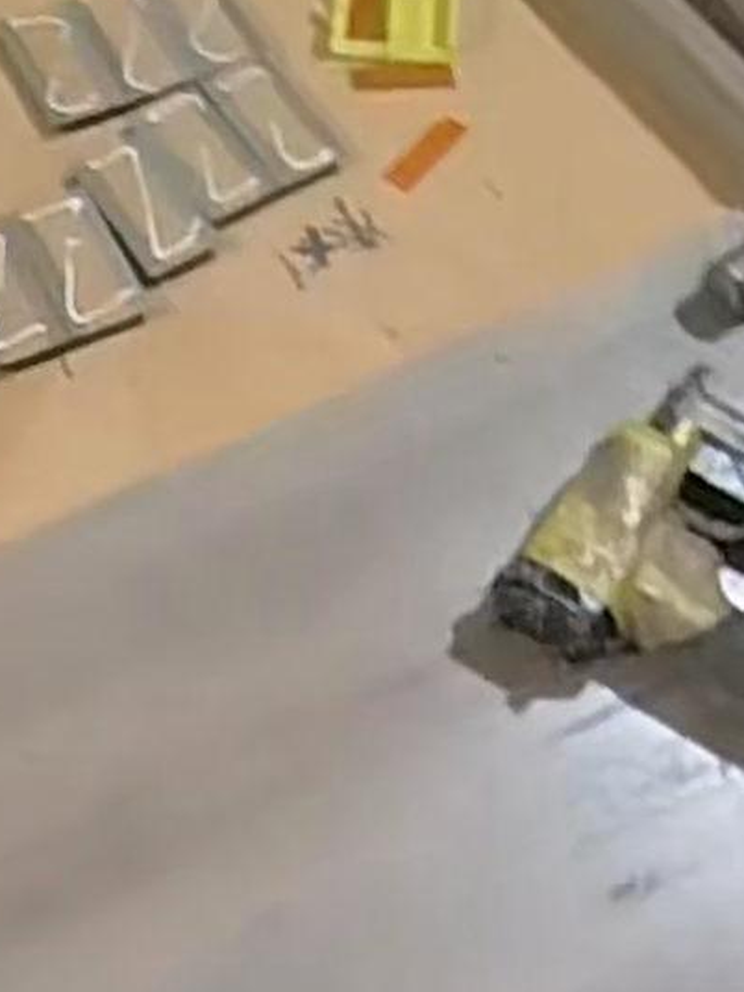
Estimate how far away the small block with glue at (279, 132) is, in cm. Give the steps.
Endpoints: (229, 69), (319, 176)
Physical size ~ 6.9 cm
Size in pixels = sqrt((319 - 229)**2 + (176 - 69)**2) = 140 px
Focal length ~ 1460 px
Distance = focal length * physical size / size in pixels = 1460 * 6.9 / 140 = 72.0 cm
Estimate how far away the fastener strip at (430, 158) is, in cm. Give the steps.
Endpoints: (392, 186), (460, 119)
Physical size ~ 4.7 cm
Size in pixels = sqrt((460 - 392)**2 + (186 - 119)**2) = 95 px
Distance = focal length * physical size / size in pixels = 1460 * 4.7 / 95 = 72.2 cm
